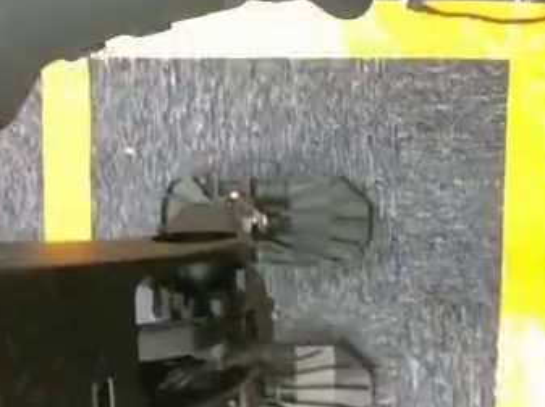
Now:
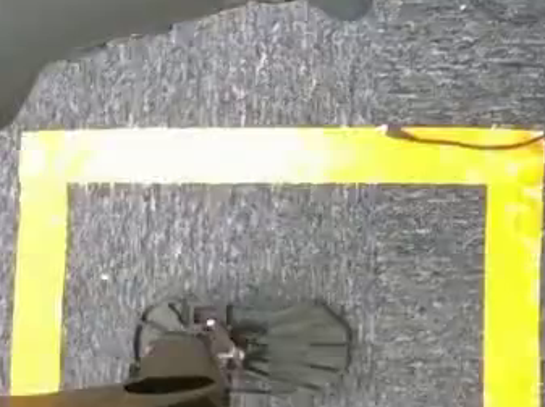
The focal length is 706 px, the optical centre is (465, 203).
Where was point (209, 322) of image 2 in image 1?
[233, 194]
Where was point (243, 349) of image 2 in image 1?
[266, 218]
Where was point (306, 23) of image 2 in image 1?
out of view
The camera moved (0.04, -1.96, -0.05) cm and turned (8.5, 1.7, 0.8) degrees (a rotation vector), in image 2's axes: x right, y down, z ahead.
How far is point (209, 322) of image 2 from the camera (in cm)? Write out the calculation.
Match in image 1: (233, 194)
Lens distortion: small
Corrected for the turn = (233, 194) rotated by (-8.5, -1.7, -0.8) degrees = (208, 303)
Disparity in y = 303 - 322 = -19 px
Pixels from centre = 303 - 203 = 100 px
Depth = (focal length · move down - pixels from centre · move ahead) / disparity = (706 · (-1.96) - 100 · (-0.05)) / (-19) = (-1383.76 - (-5)) / (-19) = -1378.76 / (-19) = 72.6 cm
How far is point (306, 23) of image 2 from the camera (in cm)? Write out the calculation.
Match in image 1: out of view, so can't triangulate
Depth ≈ 73.7 cm
